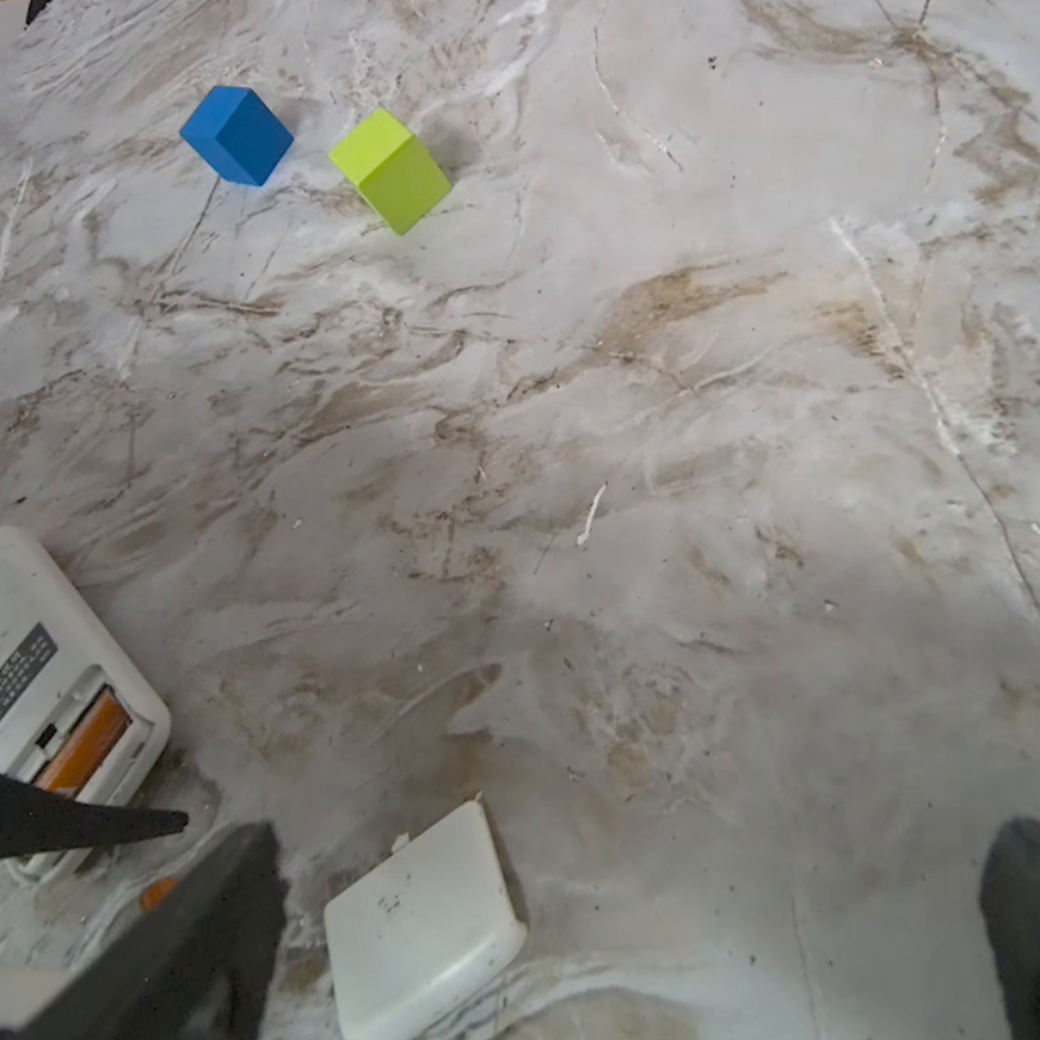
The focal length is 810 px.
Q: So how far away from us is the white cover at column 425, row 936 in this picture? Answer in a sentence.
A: In this image, the depth of the white cover at column 425, row 936 is roughly 19.3 centimeters.
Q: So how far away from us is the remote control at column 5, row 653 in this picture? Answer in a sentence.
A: In this image, the depth of the remote control at column 5, row 653 is roughly 27.0 centimeters.
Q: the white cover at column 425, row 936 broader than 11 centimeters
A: nope
